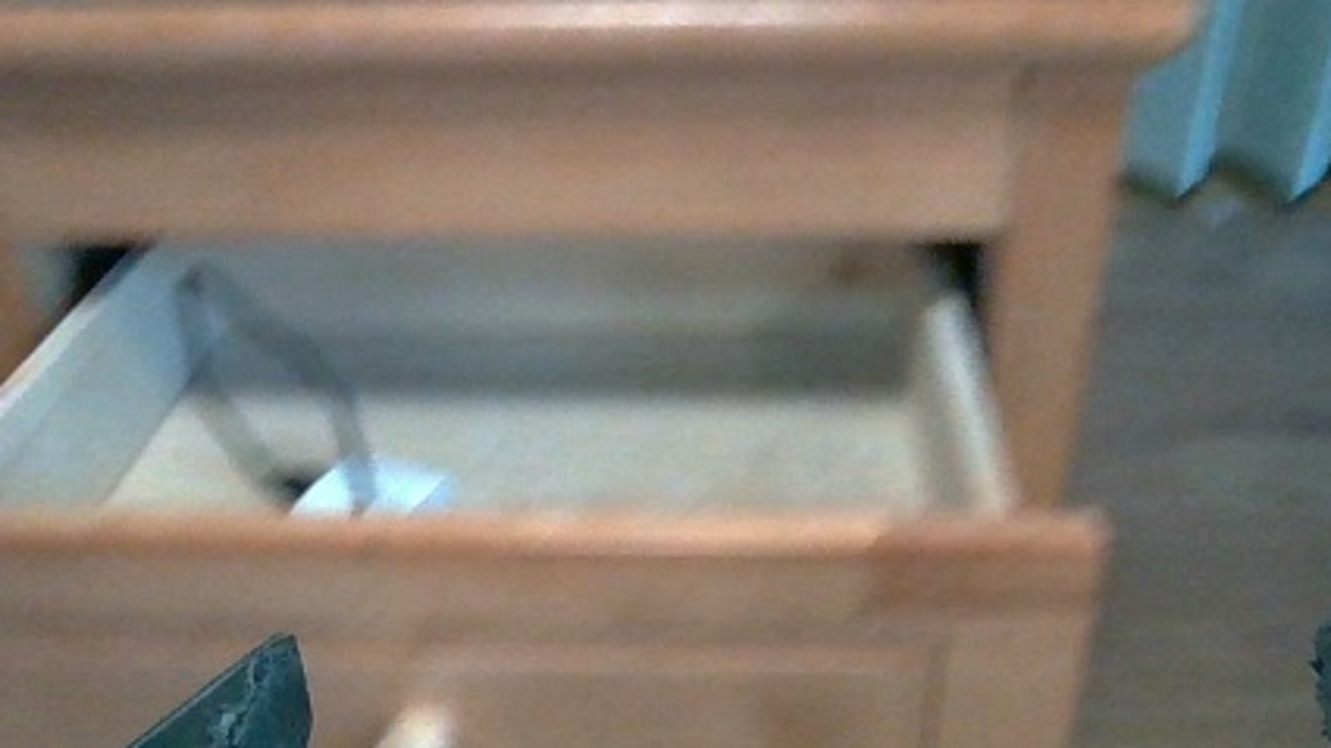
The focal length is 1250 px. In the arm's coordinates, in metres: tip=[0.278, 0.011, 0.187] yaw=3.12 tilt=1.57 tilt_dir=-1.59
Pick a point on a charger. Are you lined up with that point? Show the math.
Charger: at (367, 486)
Spot straight below the gripper: below the picture
Gap right in the picture ≈ -0.144 m
Gap up in the picture ≈ 0.323 m
Picture right, in the arm's axes = (cos(yaw), sin(yaw)) = (cos(3.12), sin(3.12)) = (-1.000, 0.022)
Picture up, in the arm's axes = (-sin(yaw), cos(yaw)) = (-0.022, -1.000)
Move = gap right * picture right + gap up * picture up = -0.144 * (-1.000, 0.022) + 0.323 * (-0.022, -1.000) = (0.137, -0.326) m
New position = tip + move = (0.278, 0.011) + (0.137, -0.326) = (0.415, -0.315) m
Length of the move = sqrt(0.137^2 + (-0.326)^2) = 0.354 m
Lined up (within 0.02 m)? 0.354 >= 0.02, so no
